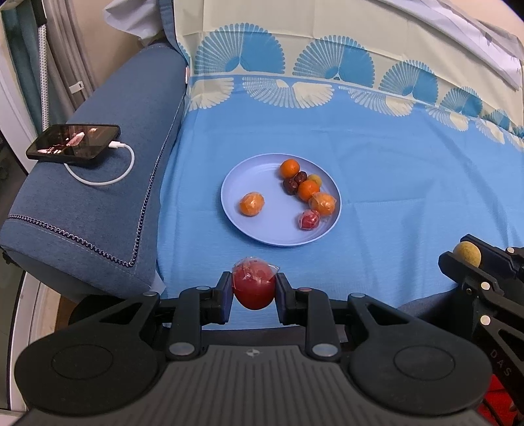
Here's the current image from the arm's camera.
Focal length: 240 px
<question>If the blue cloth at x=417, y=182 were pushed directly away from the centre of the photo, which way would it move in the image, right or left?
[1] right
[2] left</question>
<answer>1</answer>
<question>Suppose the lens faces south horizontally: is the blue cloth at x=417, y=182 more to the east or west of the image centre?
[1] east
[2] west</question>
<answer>2</answer>
